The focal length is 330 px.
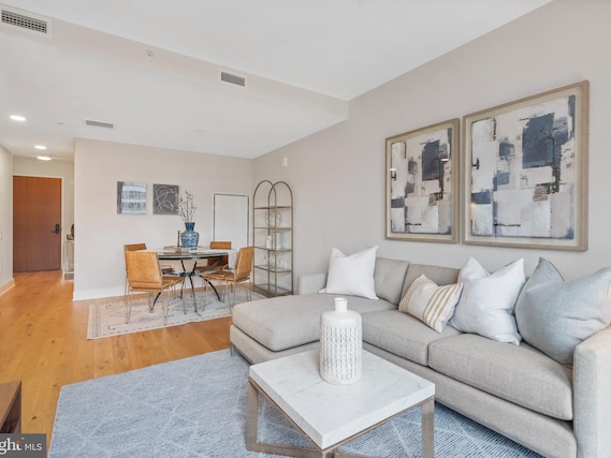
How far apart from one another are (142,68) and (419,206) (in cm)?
268

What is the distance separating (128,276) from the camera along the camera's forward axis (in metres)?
4.06

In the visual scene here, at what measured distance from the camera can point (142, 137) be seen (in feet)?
16.4

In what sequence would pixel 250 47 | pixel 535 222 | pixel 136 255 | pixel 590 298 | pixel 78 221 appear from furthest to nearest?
pixel 78 221 → pixel 136 255 → pixel 250 47 → pixel 535 222 → pixel 590 298

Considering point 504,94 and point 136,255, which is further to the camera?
point 136,255

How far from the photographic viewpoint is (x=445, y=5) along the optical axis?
2239 mm

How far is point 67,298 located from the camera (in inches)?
203

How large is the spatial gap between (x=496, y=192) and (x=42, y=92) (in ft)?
13.9

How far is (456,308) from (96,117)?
14.5 feet

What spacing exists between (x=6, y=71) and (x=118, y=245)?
305 centimetres

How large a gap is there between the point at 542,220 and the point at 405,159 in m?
1.35

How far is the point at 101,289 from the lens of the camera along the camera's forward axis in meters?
5.22

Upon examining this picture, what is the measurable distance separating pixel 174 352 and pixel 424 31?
11.4 ft

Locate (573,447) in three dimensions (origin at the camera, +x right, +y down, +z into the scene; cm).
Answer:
(116, 95, 137)

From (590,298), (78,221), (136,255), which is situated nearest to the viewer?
(590,298)

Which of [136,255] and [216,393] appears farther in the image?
[136,255]

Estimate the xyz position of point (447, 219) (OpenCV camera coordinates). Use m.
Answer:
(1.25, -0.08, 2.81)

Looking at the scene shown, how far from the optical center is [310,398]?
142 centimetres

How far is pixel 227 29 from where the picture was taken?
8.31 ft

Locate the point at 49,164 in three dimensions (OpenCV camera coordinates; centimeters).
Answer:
(-564, -142, 738)

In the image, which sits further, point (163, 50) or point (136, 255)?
point (136, 255)

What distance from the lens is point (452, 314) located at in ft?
7.14

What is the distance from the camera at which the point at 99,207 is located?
5.19 meters
